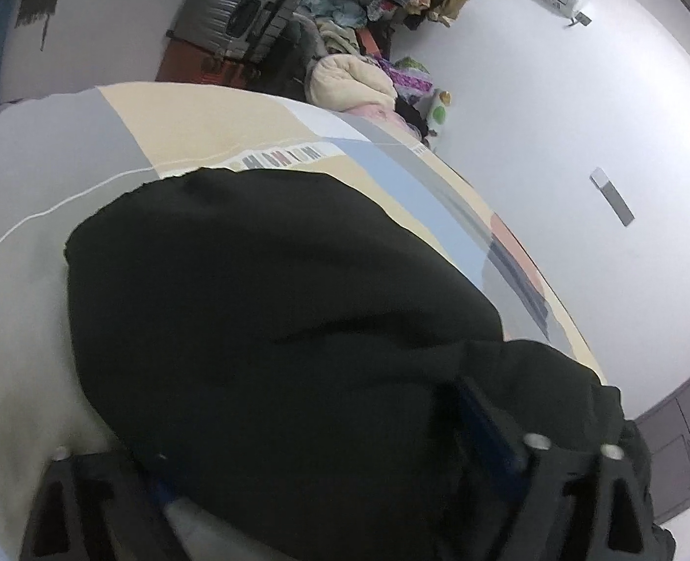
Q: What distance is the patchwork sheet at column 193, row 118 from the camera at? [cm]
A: 22.4cm.
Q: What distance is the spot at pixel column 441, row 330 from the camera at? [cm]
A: 10.7cm.
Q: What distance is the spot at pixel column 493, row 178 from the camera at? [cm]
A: 145.8cm.
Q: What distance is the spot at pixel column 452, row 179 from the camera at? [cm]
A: 66.6cm.
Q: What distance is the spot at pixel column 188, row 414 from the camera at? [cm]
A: 6.7cm.
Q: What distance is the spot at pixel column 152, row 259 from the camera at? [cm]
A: 8.4cm.
